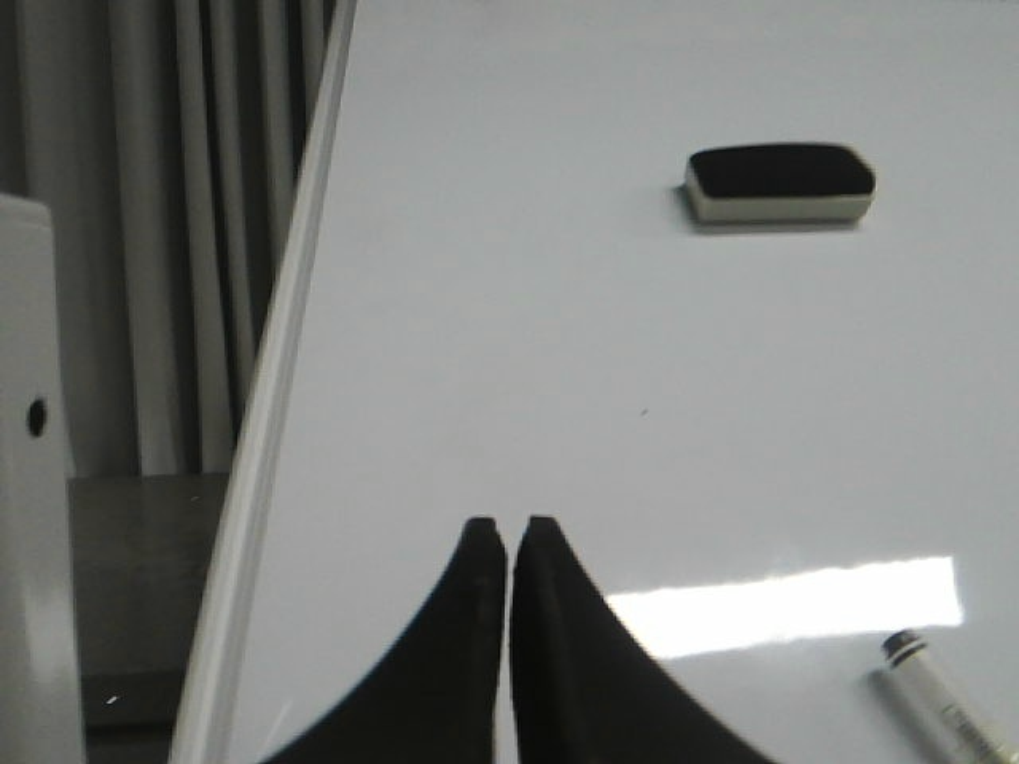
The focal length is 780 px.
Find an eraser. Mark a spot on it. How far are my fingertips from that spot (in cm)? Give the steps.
Where the fingertips would meet: at (507, 573), depth ≈ 11.6 cm
Eraser: at (779, 185), depth ≈ 49.7 cm
Forward = object depth - fingertip depth = 49.7 - 11.6 = 38.1 cm
Right of the fingertips ≈ 17.0 cm
Down from the fingertips ≈ -13.7 cm
Straight-line distance = √(forward² + right² + down²) = √(38.1² + 17.0² + (-13.7)²) = 43.9 cm
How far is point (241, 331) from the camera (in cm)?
90.3
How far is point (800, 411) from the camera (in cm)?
39.5
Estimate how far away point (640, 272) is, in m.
0.467
